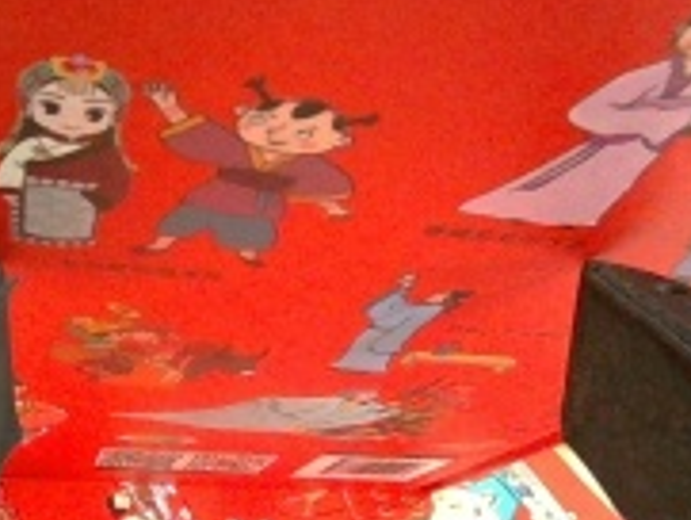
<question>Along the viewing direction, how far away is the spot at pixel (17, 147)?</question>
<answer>I'd estimate 7.1 cm.</answer>
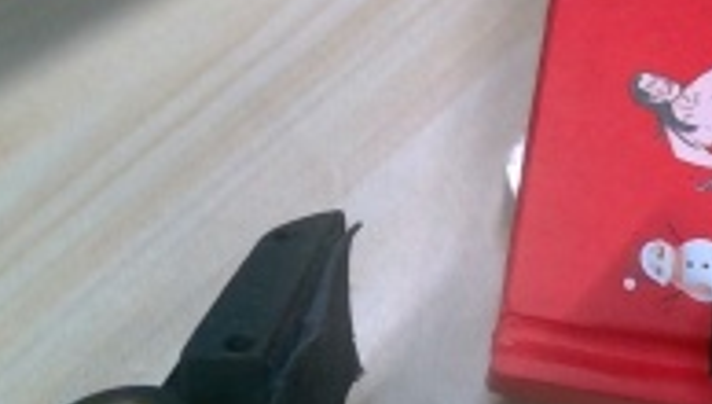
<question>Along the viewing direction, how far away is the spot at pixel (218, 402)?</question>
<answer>I'd estimate 7.0 cm.</answer>
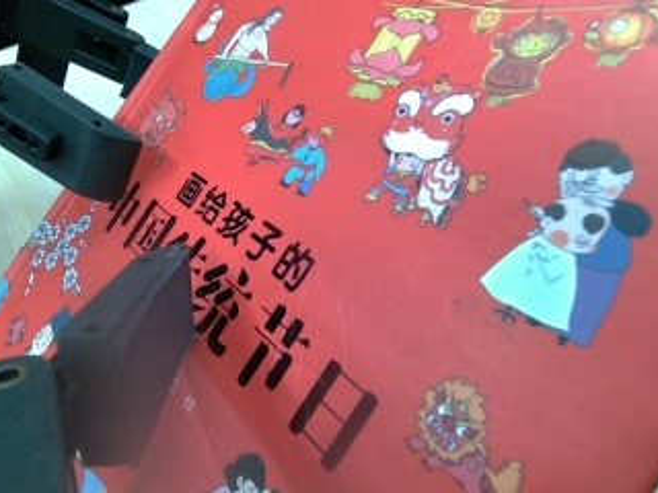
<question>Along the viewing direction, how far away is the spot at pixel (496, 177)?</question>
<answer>I'd estimate 7.3 cm.</answer>
